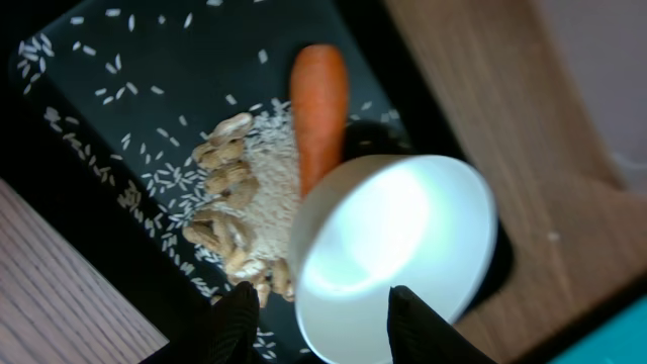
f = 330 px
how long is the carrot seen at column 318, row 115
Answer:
Estimated 0.073 metres.
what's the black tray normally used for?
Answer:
holding or carrying things
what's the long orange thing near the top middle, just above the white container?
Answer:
It's a carrot.
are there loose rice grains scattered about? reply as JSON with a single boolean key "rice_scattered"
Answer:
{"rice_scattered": true}
